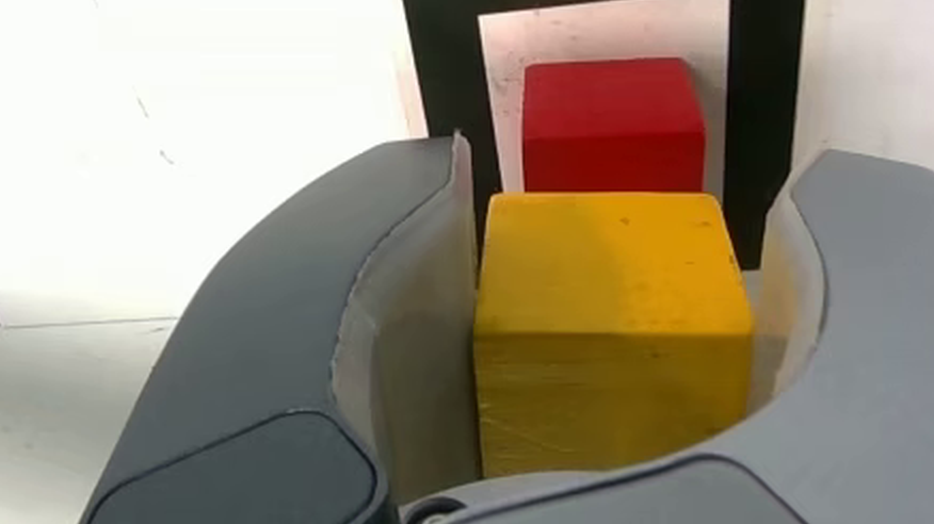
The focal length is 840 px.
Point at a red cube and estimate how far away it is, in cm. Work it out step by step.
Pixel: (608, 126)
Opposite edges: (523, 124), (702, 124)
Span in pixels = 702 - 523 = 179 px
Actual span ~ 4.0 cm
Depth = focal length * actual span / span in pixels = 840 * 4.0 / 179 = 18.8 cm
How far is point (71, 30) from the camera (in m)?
0.22
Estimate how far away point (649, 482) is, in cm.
6.1
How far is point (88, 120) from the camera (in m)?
0.23
